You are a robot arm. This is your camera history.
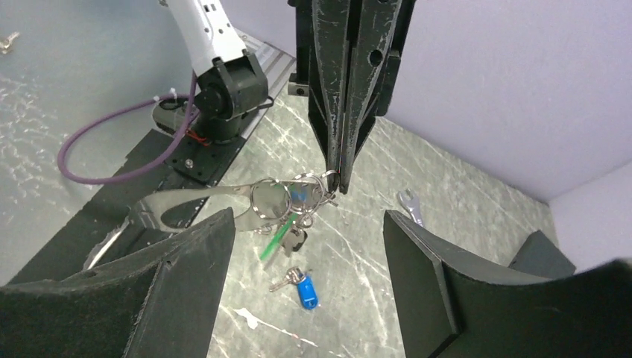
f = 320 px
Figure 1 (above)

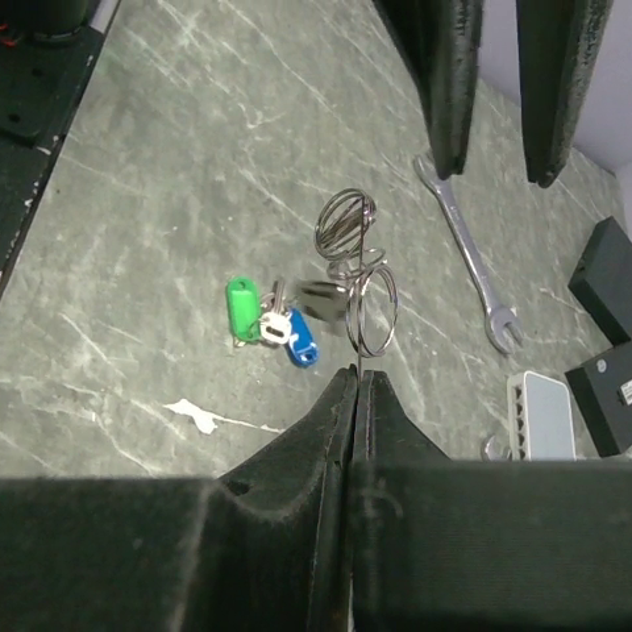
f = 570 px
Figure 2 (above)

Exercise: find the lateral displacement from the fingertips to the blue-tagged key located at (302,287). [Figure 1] 2.1 centimetres to the left
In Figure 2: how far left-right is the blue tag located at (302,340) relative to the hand 5.6 centimetres to the left
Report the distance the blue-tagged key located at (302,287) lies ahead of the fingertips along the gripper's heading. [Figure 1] 8.8 centimetres
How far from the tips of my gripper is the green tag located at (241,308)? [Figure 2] 27.1 centimetres
